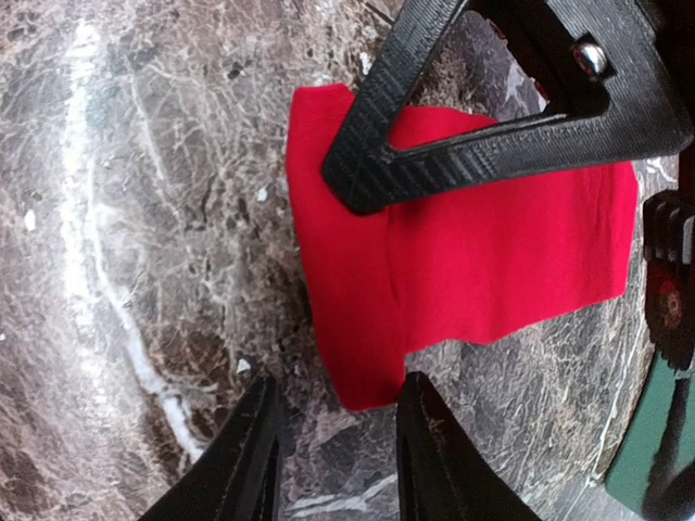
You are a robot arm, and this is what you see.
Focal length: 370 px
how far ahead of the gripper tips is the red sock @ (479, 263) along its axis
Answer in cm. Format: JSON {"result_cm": 4.9}
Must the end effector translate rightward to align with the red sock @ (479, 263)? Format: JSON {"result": true}
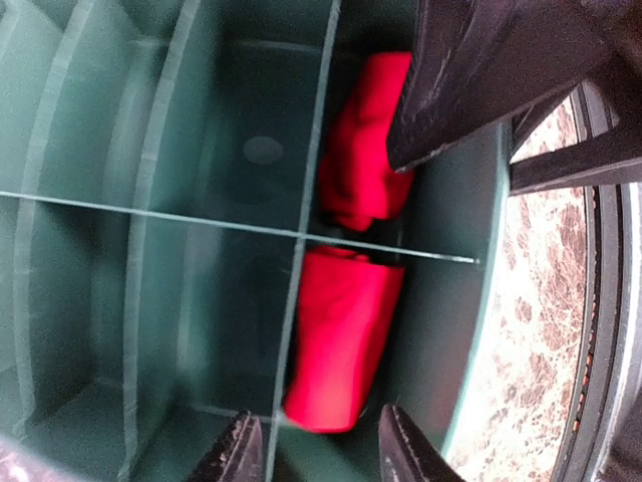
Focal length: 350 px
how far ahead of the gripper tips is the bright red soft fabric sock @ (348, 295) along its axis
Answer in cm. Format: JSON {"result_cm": 6.1}
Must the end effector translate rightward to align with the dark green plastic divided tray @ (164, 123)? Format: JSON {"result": false}
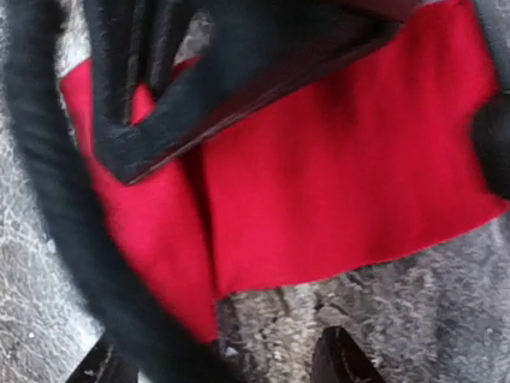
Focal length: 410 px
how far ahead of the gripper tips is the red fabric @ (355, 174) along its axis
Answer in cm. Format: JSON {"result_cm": 6.1}
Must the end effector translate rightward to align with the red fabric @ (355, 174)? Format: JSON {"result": true}
